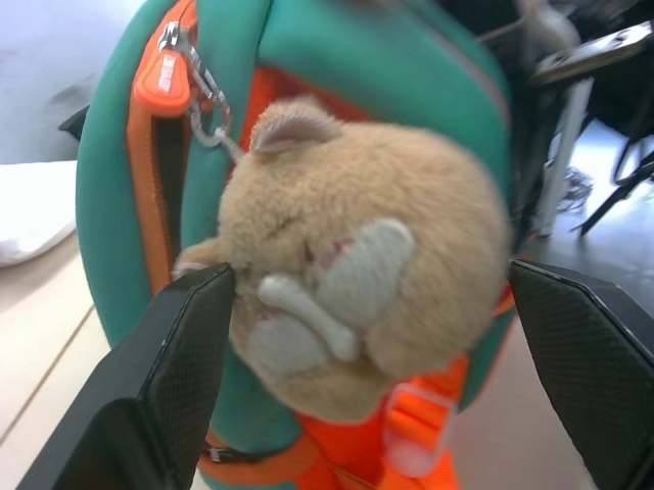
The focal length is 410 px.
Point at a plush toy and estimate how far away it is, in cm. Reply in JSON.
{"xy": [364, 237], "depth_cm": 8.6}
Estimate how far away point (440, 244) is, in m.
0.086
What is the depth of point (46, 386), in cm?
33.5
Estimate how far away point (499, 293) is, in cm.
9.2
